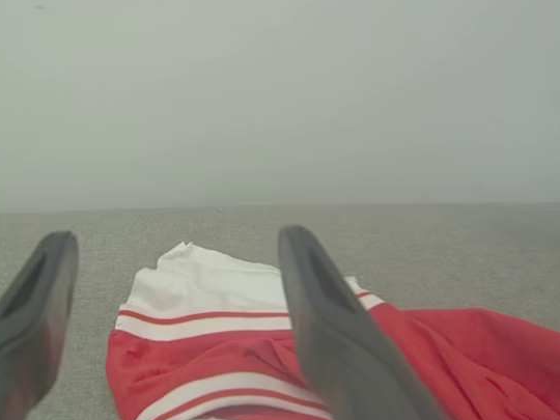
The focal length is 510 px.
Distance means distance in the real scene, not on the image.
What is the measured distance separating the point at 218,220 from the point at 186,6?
256 millimetres

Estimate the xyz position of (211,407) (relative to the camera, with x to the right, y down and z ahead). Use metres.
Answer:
(-0.035, 0.097, 0.248)

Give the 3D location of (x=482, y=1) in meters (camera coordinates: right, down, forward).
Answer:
(0.235, -0.246, 0.632)

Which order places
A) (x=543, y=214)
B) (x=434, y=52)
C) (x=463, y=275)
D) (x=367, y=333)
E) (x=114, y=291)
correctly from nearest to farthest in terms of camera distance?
(x=367, y=333)
(x=114, y=291)
(x=463, y=275)
(x=543, y=214)
(x=434, y=52)

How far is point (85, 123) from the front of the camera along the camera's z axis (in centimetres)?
58.2

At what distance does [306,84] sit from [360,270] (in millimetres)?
300

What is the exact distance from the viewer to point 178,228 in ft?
1.45

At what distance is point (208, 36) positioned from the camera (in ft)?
1.87

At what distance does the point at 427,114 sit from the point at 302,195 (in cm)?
19.0

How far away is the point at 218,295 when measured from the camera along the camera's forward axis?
0.31 meters

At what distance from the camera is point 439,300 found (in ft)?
1.24

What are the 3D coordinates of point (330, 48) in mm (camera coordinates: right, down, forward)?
(56, -191, 612)

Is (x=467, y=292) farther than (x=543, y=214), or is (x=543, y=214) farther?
(x=543, y=214)

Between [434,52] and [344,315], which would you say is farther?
[434,52]

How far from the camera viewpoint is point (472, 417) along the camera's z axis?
0.26 m

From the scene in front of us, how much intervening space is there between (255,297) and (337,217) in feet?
0.55

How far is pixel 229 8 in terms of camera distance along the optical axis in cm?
56.3

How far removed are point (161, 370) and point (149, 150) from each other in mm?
395

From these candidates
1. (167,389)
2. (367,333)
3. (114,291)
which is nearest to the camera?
(367,333)

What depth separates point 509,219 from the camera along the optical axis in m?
0.51

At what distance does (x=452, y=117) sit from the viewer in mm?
696

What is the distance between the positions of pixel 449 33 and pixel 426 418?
64.5 cm

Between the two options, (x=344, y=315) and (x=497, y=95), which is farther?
(x=497, y=95)
